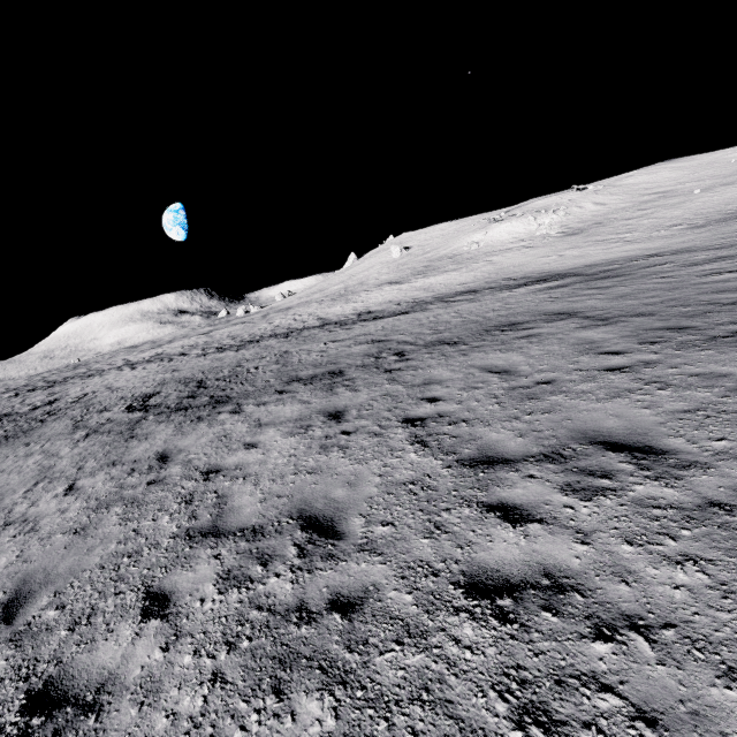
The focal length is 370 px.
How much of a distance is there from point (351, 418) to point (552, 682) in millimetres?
6035

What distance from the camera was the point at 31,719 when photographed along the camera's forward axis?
3.19 m

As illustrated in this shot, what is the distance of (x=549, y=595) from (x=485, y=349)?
847 centimetres

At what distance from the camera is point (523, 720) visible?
2.33m

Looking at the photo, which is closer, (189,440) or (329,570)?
(329,570)

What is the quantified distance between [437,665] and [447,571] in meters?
0.87

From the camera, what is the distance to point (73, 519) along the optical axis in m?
6.78

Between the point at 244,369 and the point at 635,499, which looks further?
the point at 244,369

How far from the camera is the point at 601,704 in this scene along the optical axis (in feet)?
7.56

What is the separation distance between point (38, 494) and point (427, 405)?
9.16 m

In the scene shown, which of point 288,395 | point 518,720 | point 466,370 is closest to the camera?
point 518,720

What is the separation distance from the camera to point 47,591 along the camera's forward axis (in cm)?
488

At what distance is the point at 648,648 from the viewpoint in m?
2.53

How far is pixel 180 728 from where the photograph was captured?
2803 millimetres

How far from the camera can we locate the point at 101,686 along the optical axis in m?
3.31

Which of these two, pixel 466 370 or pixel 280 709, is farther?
pixel 466 370

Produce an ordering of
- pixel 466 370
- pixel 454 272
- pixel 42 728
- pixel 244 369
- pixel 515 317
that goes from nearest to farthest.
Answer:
pixel 42 728 < pixel 466 370 < pixel 515 317 < pixel 244 369 < pixel 454 272

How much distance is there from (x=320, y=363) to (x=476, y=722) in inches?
521

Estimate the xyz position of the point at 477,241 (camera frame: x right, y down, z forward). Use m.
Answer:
(14.51, -16.96, 49.12)

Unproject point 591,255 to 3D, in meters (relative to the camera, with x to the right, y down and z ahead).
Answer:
(17.01, -8.66, 28.12)

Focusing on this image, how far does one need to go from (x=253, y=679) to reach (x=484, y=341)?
10.6 metres

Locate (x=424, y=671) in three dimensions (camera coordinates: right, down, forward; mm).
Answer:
(417, 2263, 2748)

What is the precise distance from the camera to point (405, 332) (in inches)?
675
